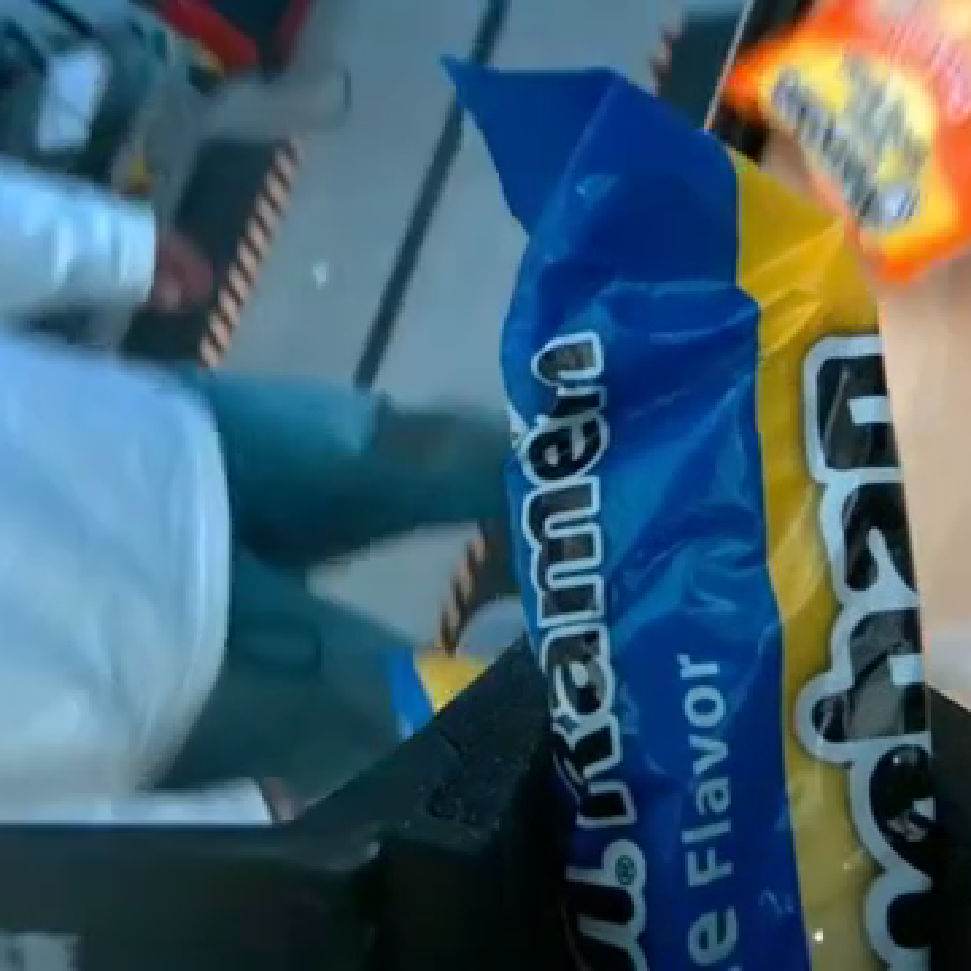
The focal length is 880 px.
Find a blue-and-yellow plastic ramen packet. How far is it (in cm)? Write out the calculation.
Position in the image: (697, 540)
Edges: (510, 539), (901, 485)
Size in the image = √((901 − 510)² + (539 − 485)²) = 395 px
Physical size ≈ 3.3 cm
Distance from the camera = focal length × physical size ÷ size in the image = 880 × 3.3 ÷ 395 = 7.4 cm
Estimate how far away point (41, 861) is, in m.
0.035
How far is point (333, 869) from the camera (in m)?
0.035
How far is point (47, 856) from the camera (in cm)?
3.5
